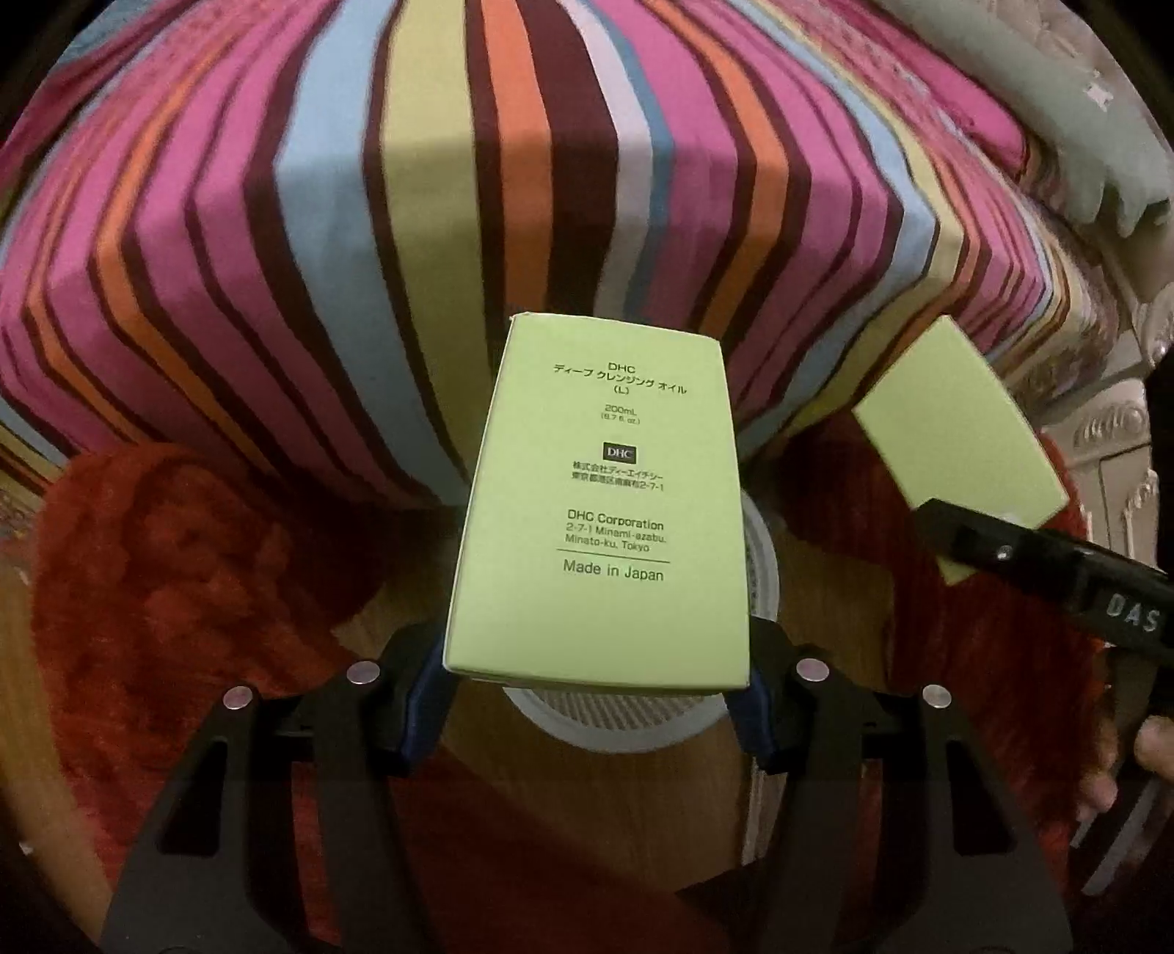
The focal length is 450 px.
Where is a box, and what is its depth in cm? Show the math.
Location: (599, 505)
Edge pixels: (470, 495), (742, 517)
Apparent span = sqrt((742 - 470)^2 + (517 - 495)^2) = 273 px
Physical span ≈ 5.2 cm
Distance = focal length * physical span / apparent span = 450 * 5.2 / 273 = 8.6 cm
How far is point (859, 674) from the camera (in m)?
0.581
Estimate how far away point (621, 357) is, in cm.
10.0
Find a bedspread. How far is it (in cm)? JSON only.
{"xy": [439, 219], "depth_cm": 12.7}
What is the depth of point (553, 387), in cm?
9.3
